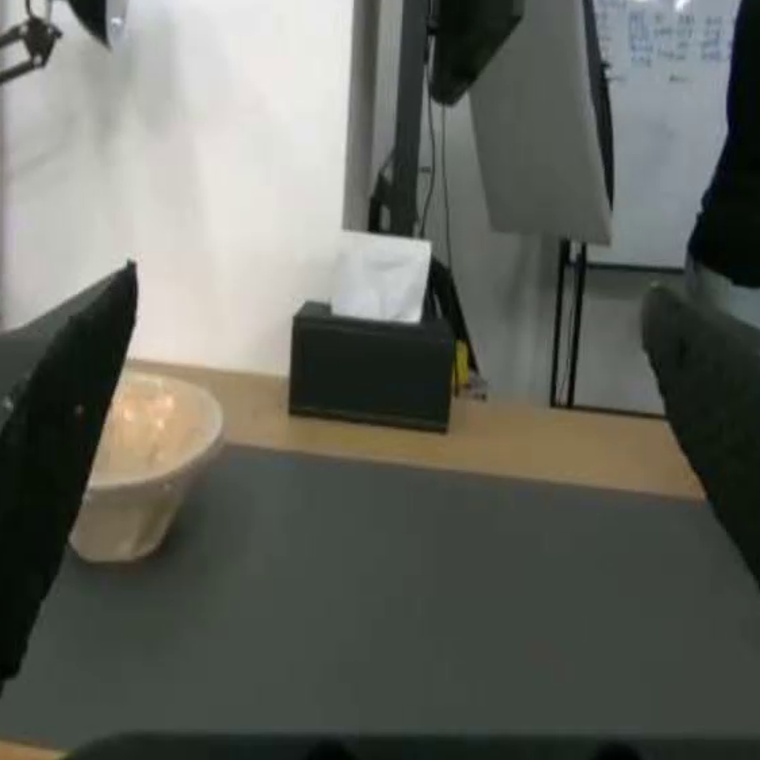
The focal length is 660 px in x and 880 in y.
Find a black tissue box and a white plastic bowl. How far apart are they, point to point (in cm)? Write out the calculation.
Black tissue box: pixel (362, 370), depth: about 79.5 cm
White plastic bowl: pixel (164, 424), depth: about 59.1 cm
Offset across the image: about 18.9 cm
Depth offset = 79.5 - 59.1 = 20.4 cm
Total distance = sqrt(offset across the image^2 + depth offset^2) = sqrt(18.9^2 + 20.4^2) = 27.8 cm
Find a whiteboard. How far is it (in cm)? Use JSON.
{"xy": [663, 19], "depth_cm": 258.4}
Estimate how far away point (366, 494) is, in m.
0.610
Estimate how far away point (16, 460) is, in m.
0.091
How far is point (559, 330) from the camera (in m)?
2.813
